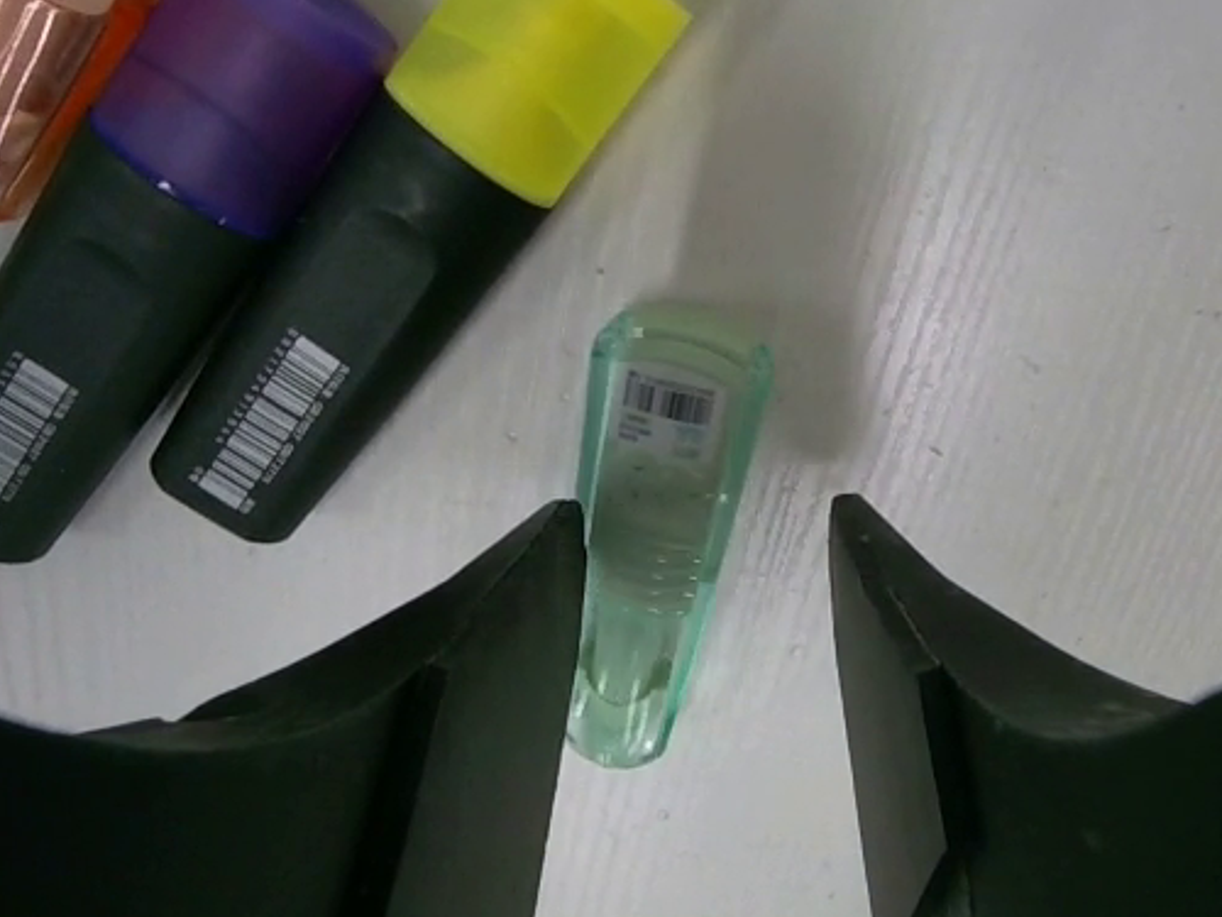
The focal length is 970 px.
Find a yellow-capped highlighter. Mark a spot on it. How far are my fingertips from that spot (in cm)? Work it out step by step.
Where the fingertips would meet: at (706, 518), depth ≈ 14.9 cm
Yellow-capped highlighter: at (480, 204), depth ≈ 12.7 cm
Ahead = object depth - fingertip depth = 12.7 - 14.9 = -2.2 cm
Right of the fingertips ≈ -2.9 cm
Down from the fingertips ≈ -4.4 cm
Total distance = sqrt(ahead^2 + right^2 + down^2) = sqrt((-2.2)^2 + (-2.9)^2 + (-4.4)^2) = 5.7 cm
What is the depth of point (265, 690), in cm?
7.9
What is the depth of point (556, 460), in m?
0.158
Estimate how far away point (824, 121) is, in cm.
13.9
